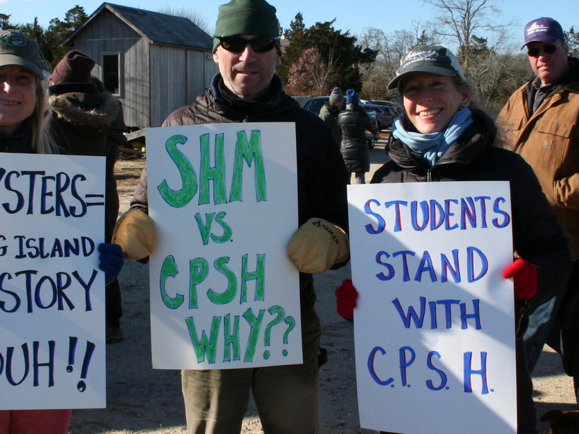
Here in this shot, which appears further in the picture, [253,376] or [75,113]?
[75,113]

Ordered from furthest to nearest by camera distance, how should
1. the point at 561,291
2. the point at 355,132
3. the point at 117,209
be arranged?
1. the point at 355,132
2. the point at 561,291
3. the point at 117,209

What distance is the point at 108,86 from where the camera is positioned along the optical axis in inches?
914

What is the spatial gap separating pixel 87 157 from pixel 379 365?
1094 mm

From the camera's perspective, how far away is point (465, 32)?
43.1m

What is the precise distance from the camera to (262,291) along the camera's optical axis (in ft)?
6.87

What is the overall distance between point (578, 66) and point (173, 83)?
69.7 ft

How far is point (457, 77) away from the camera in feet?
6.73

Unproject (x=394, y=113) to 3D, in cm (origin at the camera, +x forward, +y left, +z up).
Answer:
(2517, -397, 393)

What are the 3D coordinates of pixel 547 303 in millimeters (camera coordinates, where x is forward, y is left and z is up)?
(3455, -1319, -441)

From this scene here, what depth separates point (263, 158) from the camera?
6.89 ft

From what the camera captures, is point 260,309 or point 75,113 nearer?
point 260,309

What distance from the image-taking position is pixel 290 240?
2.07 m

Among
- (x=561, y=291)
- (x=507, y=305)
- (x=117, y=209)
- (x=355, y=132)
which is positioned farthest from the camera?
(x=355, y=132)

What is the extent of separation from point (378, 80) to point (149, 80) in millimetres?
27770

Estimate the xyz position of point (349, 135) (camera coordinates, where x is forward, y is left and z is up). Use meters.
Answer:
(11.06, -1.00, 1.36)

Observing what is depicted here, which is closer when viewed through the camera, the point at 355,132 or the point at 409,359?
the point at 409,359

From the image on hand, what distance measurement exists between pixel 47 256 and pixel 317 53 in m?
42.3

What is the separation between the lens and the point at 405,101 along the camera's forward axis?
2.10 m

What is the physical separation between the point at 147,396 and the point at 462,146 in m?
2.78

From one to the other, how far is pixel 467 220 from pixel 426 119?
33 cm

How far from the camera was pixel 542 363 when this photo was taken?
475 centimetres

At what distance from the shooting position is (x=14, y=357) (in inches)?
76.1
